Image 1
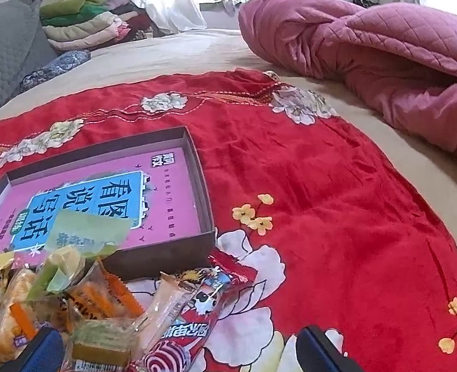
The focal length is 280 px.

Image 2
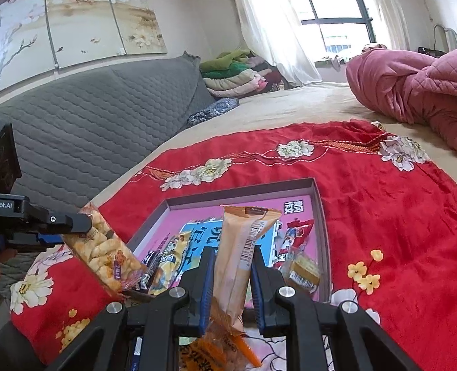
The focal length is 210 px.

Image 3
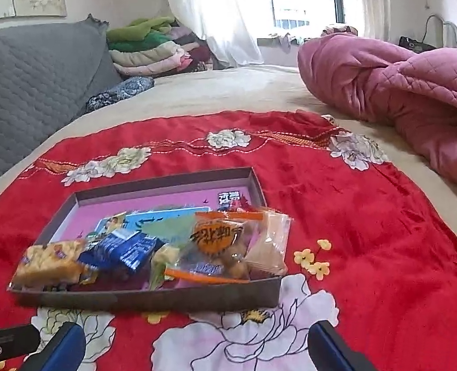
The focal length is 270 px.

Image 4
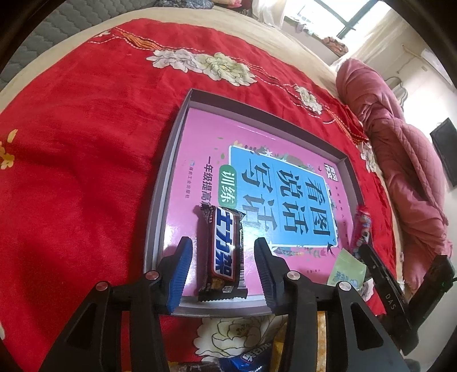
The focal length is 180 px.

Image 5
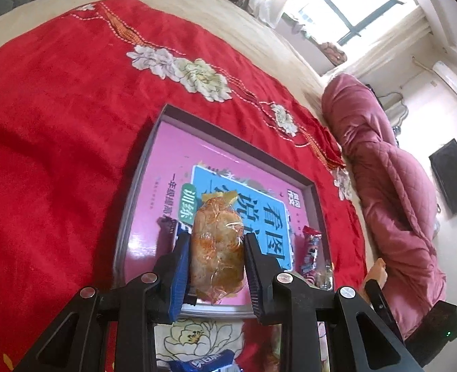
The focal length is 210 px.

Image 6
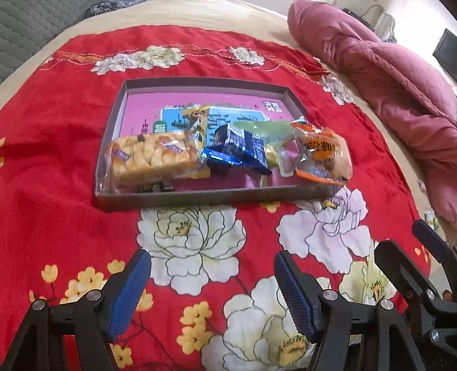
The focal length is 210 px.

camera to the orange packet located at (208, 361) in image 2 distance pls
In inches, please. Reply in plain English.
5.0 inches or so.
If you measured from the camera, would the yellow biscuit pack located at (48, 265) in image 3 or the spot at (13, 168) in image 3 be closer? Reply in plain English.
The yellow biscuit pack located at (48, 265) in image 3 is nearer the lens.
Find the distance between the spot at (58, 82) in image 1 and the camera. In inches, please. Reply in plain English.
Around 36.9 inches.
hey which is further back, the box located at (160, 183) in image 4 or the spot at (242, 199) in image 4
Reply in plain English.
The spot at (242, 199) in image 4, I'd say.
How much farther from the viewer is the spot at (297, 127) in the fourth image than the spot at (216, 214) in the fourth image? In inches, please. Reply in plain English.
About 3.7 inches further away.
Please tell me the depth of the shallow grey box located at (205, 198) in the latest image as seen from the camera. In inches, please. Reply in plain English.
It's 8.1 inches away.
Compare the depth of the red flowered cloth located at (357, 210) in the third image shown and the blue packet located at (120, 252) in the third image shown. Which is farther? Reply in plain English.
It's the red flowered cloth.
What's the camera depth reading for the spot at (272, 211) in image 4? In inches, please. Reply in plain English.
Estimated at 7.3 inches.
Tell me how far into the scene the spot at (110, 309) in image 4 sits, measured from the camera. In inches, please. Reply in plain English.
Approximately 2.1 inches.
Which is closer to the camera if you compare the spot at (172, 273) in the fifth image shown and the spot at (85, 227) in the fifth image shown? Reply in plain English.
The spot at (172, 273) in the fifth image shown, by the look of it.
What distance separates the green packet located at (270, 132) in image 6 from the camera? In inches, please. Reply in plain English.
It's 10.4 inches away.
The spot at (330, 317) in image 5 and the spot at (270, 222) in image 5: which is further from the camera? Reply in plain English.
The farther one is the spot at (270, 222) in image 5.
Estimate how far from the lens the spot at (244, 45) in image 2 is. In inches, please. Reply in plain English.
The camera is 88.5 inches from the spot at (244, 45) in image 2.
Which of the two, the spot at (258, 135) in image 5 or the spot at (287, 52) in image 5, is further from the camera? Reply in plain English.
The spot at (287, 52) in image 5 is the farther one.
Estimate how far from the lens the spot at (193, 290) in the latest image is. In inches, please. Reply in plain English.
It's roughly 6.6 inches from the lens.
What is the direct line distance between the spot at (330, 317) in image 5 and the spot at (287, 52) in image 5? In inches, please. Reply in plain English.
55.0 inches
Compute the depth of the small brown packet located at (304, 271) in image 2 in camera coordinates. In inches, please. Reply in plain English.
6.6 inches.
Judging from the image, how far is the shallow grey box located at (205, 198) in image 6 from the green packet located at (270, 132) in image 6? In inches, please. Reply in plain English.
Best guess: 5.0 inches.
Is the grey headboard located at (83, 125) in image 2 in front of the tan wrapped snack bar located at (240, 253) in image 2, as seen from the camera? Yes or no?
no
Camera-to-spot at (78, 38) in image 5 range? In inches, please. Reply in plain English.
Estimated at 8.1 inches.
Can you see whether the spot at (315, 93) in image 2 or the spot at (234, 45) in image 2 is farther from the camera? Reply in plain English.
The spot at (234, 45) in image 2 is the more distant one.
